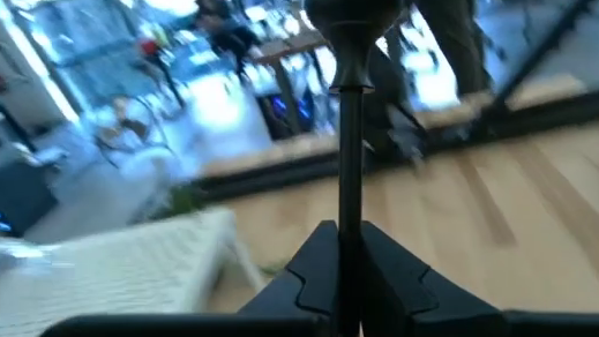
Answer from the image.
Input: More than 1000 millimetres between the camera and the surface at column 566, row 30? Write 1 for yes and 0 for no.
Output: 0
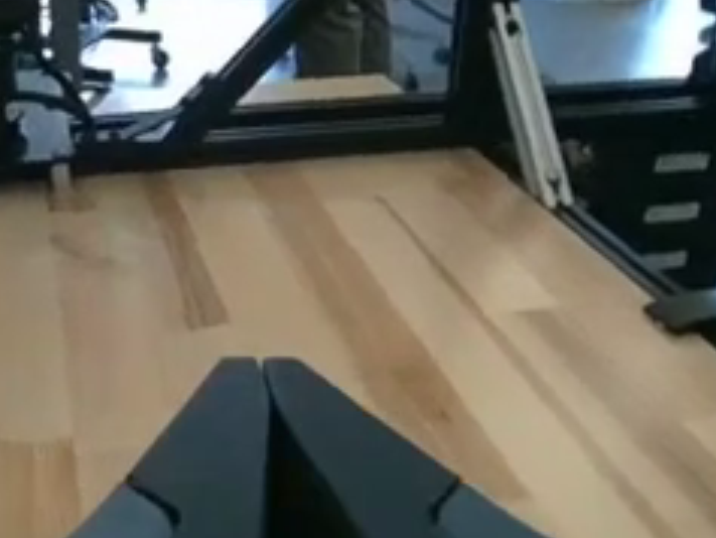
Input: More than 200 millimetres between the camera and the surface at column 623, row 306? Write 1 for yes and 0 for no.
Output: 1
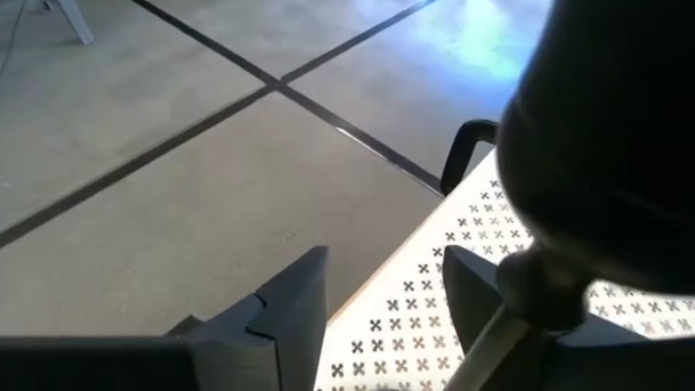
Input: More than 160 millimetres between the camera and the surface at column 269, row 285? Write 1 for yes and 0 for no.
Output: 0
